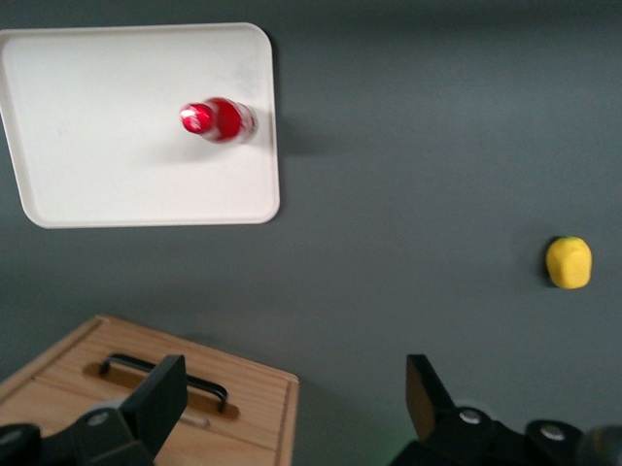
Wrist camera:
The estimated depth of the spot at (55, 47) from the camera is 49.6 cm.
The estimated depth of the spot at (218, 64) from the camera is 49.9 cm.
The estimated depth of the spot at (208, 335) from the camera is 60.6 cm.
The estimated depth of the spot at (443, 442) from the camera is 8.3 cm.
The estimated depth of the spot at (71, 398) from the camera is 43.0 cm.
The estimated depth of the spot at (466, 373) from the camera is 61.9 cm.
